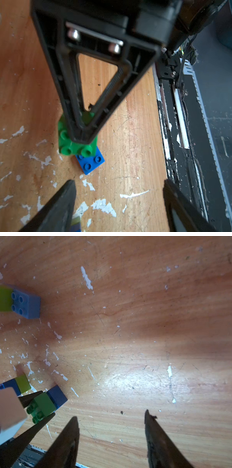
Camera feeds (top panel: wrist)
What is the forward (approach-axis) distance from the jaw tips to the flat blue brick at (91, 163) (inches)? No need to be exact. ~3 inches
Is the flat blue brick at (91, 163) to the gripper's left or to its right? Left
